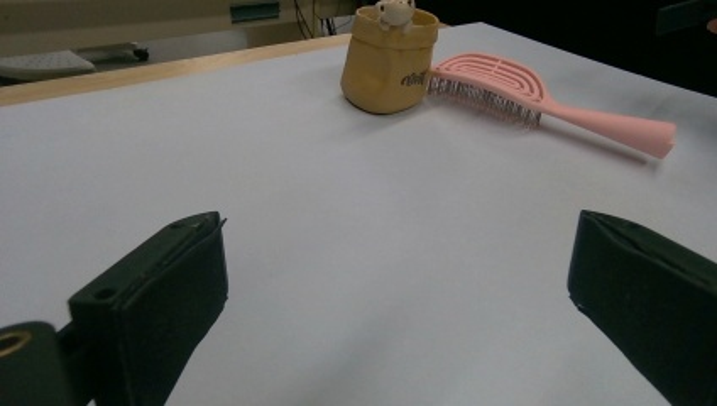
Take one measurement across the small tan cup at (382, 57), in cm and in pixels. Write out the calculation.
Physical size ≈ 7.5 cm
Endpoints: (347, 50), (428, 68)
Apparent size = √((428 - 347)² + (68 - 50)²) = 83 px
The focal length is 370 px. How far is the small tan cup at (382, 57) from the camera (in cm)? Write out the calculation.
Distance = focal length × physical size / apparent size = 370 × 7.5 / 83 = 33.4 cm
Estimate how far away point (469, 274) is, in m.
0.205
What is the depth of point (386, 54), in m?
0.306
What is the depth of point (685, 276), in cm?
6.4
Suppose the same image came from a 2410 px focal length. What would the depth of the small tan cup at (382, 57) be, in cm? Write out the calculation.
Distance = focal length × physical size / apparent size = 2410 × 7.5 / 83 = 217.8 cm
